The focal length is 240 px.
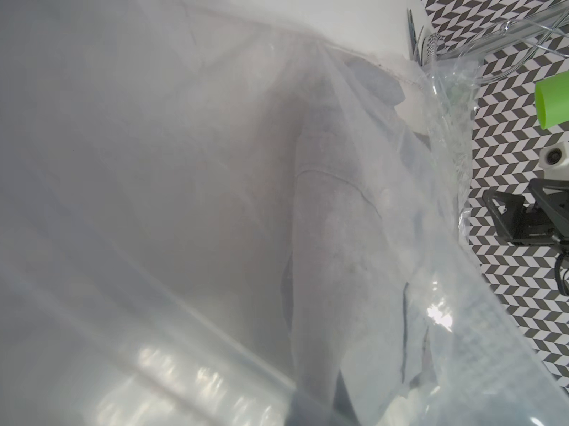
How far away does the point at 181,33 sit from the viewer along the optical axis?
116 millimetres

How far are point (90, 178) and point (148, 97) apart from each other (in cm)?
3.9

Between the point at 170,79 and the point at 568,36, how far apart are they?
2.806ft

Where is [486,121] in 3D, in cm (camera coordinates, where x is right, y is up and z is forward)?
(55.0, 23.3, 62.7)

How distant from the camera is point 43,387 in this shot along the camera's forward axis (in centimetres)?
8.6

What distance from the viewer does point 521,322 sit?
0.561m

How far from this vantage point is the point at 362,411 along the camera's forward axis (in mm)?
171

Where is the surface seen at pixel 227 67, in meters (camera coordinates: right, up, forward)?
(-0.030, 0.074, 0.132)

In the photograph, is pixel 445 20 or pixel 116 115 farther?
pixel 445 20

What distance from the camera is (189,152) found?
115mm

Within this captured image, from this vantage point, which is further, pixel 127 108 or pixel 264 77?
pixel 264 77

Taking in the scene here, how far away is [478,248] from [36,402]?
2.720 feet

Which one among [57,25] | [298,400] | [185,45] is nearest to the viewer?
[298,400]

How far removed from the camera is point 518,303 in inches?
22.24

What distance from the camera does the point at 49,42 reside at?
8.6 centimetres

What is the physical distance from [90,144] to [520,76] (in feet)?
2.855

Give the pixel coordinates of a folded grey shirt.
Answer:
(344, 240)

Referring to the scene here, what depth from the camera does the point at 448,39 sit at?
0.613 metres
